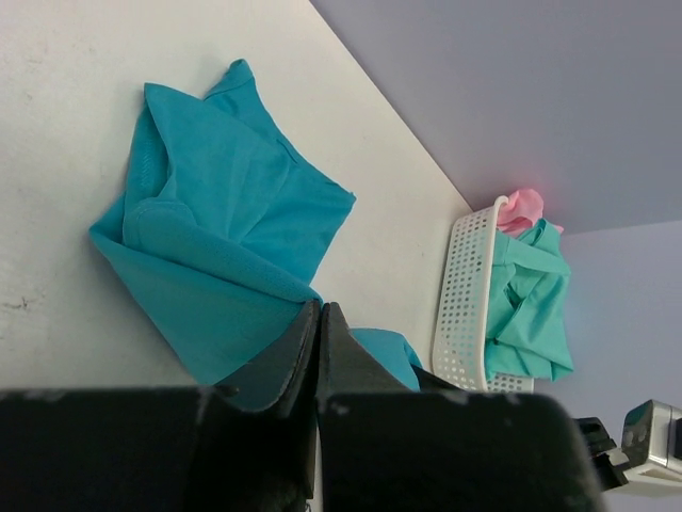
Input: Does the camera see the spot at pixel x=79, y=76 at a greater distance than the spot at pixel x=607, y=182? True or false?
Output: False.
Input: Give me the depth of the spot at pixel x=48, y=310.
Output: 246 mm.
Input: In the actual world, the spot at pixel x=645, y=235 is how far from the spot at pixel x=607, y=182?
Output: 164 mm.
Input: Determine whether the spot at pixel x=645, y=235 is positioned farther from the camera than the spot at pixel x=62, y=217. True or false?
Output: True.
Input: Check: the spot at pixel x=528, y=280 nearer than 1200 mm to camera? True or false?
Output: True.
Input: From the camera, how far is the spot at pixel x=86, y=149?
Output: 272 mm.
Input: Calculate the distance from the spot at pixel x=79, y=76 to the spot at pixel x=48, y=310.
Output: 153 mm.
